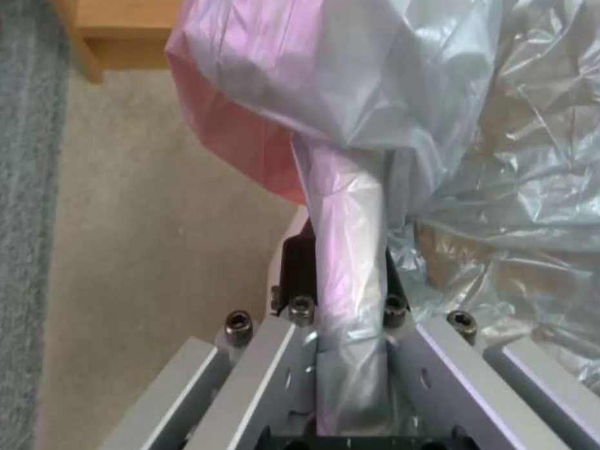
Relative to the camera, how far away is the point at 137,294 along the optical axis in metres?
0.34

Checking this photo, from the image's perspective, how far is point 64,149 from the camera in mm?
366

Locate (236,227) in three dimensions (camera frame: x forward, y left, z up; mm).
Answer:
(383, 77, -2)

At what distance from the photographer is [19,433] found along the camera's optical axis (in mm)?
287

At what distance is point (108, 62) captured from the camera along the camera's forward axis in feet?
1.27

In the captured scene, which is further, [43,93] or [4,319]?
[43,93]

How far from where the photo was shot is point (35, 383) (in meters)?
0.30

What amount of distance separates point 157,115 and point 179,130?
0.102ft

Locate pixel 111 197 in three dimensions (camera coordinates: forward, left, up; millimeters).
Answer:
(362, 217, 24)

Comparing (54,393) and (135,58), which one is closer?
(54,393)

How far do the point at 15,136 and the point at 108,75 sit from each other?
114mm

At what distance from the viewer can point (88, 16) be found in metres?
0.34

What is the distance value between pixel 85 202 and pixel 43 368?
5.26 inches

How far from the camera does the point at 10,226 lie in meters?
0.33

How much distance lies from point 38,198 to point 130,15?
0.606ft

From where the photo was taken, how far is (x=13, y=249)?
328mm

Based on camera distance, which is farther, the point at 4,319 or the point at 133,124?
the point at 133,124

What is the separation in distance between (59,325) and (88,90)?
0.21m

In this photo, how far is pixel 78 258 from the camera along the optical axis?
338 mm

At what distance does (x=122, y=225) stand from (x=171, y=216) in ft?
0.17

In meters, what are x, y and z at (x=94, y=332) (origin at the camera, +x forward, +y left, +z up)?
(0.322, 0.211, -0.083)
